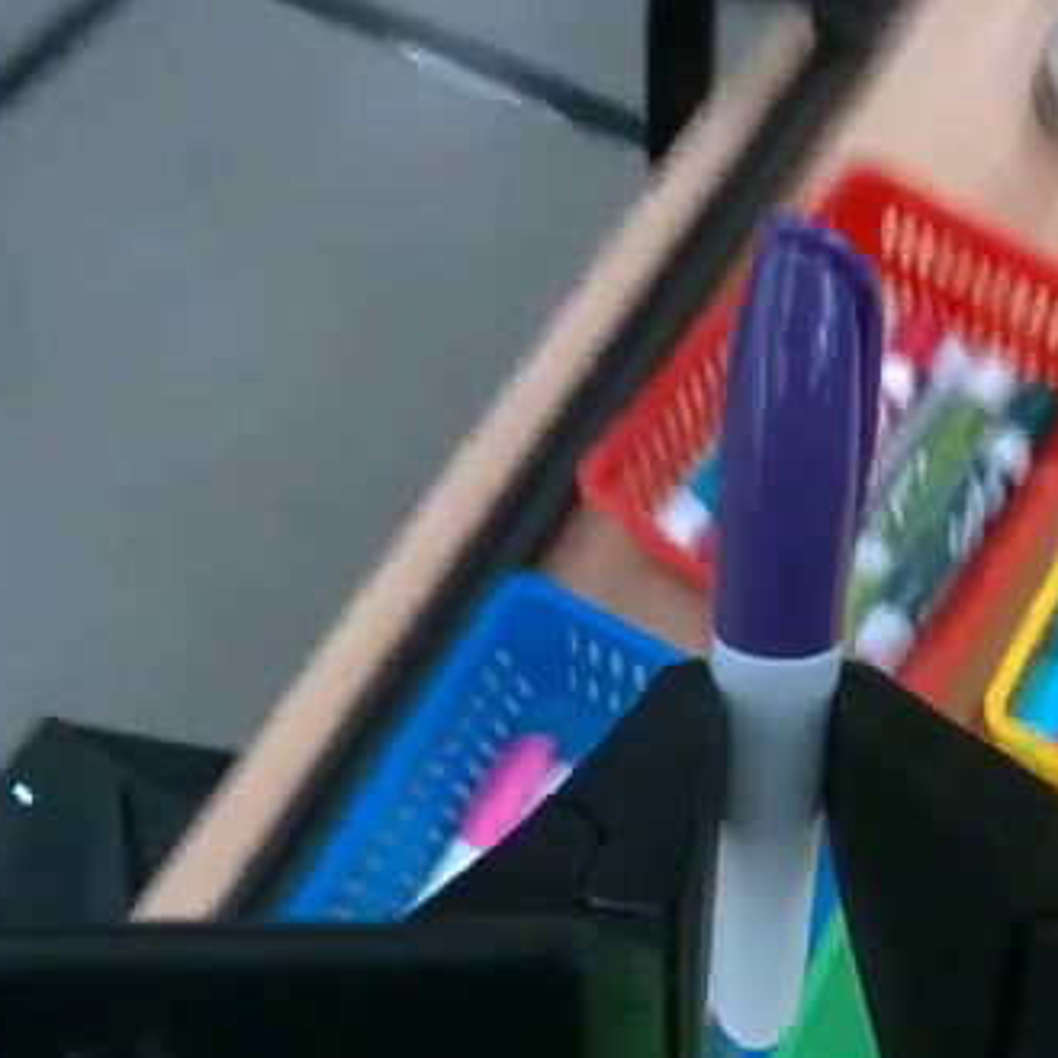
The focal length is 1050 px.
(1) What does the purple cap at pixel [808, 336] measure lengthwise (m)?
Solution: 0.039 m
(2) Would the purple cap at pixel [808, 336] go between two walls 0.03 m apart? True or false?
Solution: True
